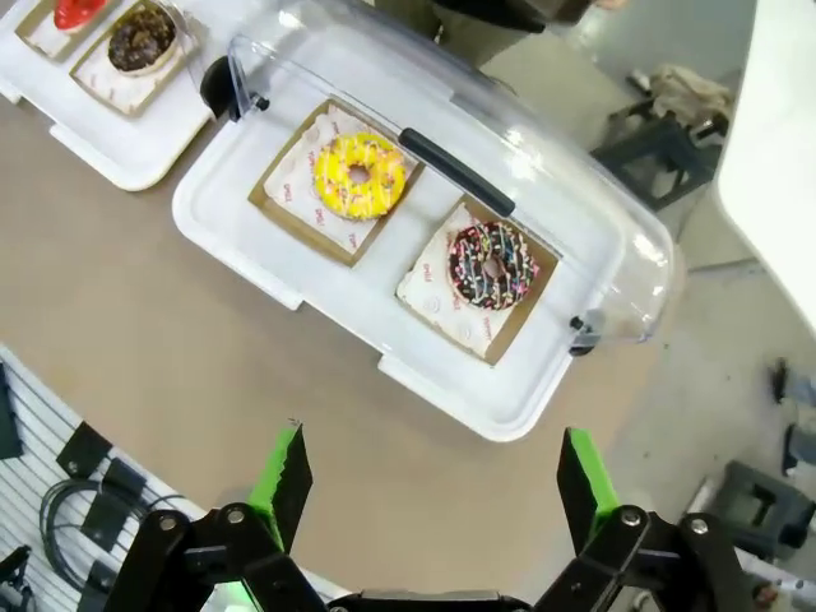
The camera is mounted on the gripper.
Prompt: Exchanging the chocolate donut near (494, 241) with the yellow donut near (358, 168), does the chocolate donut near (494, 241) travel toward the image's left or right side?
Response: left

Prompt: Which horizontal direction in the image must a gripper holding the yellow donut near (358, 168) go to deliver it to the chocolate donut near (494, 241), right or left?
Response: right

